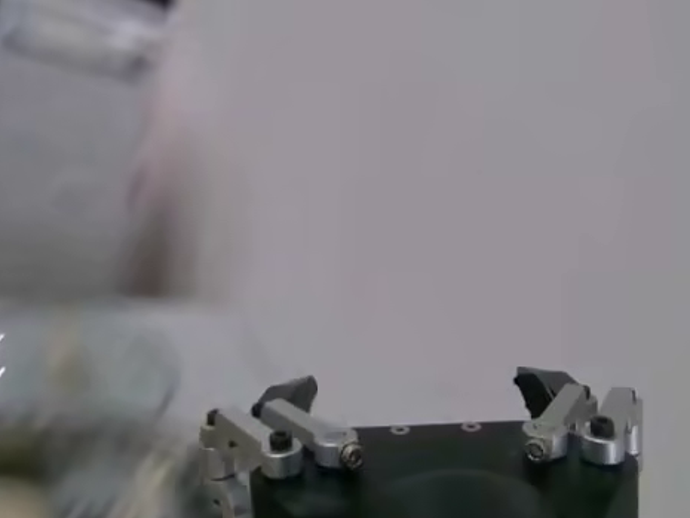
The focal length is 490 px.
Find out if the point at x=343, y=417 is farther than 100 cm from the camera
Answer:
No
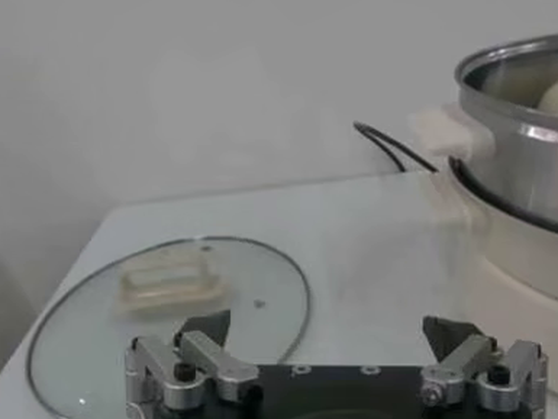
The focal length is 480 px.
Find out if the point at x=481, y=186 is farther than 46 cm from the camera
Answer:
No
